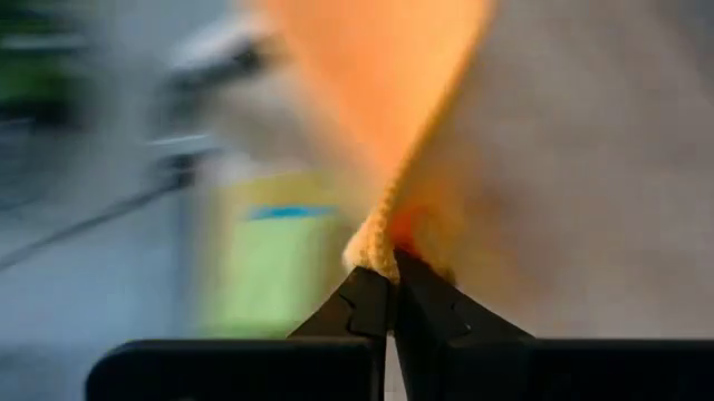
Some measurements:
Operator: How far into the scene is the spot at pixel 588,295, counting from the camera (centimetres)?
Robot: The depth is 36.0 cm.
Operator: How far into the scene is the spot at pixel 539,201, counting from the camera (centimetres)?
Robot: The depth is 40.2 cm.
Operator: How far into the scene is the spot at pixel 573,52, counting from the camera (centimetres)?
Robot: The depth is 42.9 cm.
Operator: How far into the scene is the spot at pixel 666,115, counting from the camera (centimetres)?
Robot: The depth is 37.3 cm.
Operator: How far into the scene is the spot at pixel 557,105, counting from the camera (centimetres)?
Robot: The depth is 42.1 cm.
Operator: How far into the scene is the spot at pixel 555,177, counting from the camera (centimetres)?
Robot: The depth is 40.2 cm.
